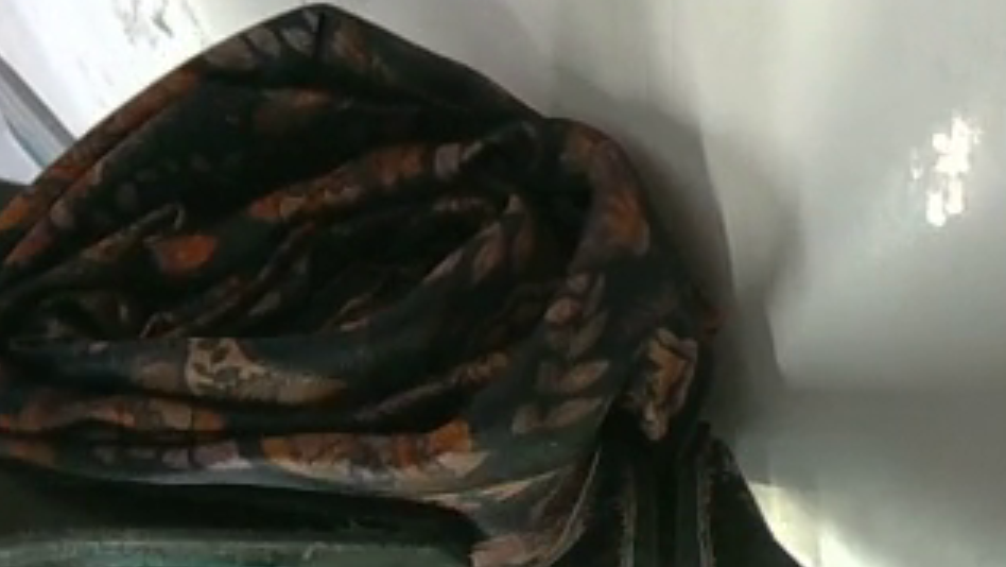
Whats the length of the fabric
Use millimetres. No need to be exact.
74

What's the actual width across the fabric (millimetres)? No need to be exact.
48

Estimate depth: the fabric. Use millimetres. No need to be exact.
133

